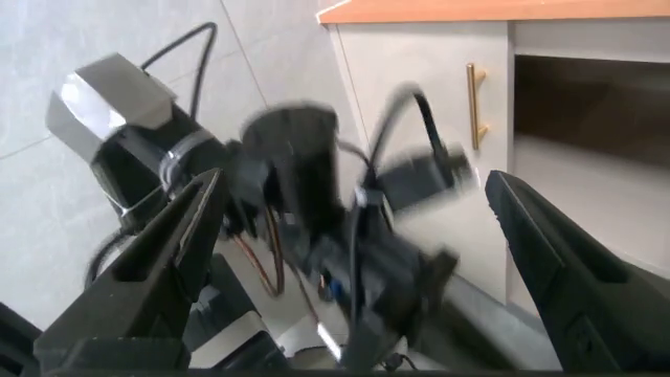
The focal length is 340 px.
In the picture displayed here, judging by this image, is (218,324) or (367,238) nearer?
(367,238)

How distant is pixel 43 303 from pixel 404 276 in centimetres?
85.4

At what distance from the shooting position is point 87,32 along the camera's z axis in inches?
23.88

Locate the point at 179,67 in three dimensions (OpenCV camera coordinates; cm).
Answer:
(-31.7, -24.8, 70.4)

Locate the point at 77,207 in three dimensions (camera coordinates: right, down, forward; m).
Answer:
(-0.525, 0.041, 0.700)

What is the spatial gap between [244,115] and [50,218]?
44.3cm

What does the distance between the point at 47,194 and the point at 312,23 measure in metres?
0.652

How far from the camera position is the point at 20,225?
2.172 ft

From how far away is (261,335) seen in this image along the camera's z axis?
588mm

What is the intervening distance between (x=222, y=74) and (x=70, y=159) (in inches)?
13.36

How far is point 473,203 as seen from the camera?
661 mm

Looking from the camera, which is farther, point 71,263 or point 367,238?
point 71,263

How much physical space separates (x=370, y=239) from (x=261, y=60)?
0.660 metres

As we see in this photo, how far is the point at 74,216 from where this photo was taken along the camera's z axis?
0.702 meters

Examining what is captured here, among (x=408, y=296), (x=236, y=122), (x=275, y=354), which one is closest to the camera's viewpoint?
(x=408, y=296)

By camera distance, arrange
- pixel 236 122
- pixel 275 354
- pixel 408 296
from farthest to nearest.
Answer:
pixel 236 122 → pixel 275 354 → pixel 408 296

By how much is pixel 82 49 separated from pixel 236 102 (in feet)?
0.964

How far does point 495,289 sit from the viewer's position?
2.579ft

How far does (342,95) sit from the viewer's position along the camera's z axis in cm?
86.3

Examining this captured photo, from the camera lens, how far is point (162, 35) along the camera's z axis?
0.666 meters

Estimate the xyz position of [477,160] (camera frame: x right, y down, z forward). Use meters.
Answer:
(0.246, -0.046, 0.586)

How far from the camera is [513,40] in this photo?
432 mm
